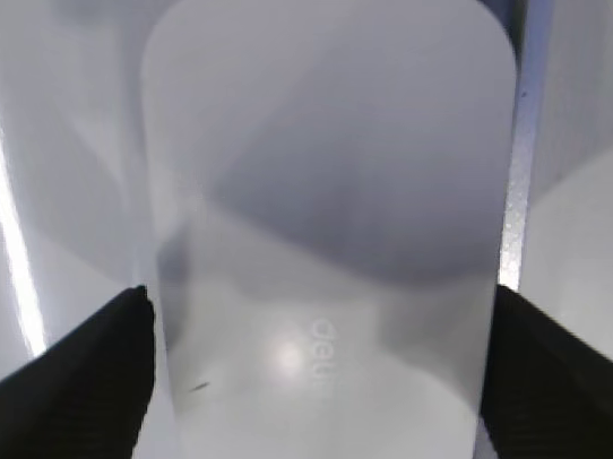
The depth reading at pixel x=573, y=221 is 13.6 centimetres.
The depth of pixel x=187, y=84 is 8.9 centimetres.
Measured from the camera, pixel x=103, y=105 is 12.7 centimetres away.
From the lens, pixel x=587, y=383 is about 8.0 centimetres away.
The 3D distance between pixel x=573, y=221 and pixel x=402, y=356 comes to 6.1 centimetres.
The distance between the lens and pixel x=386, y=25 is 8.3 centimetres.
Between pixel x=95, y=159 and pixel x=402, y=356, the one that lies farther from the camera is pixel x=95, y=159.
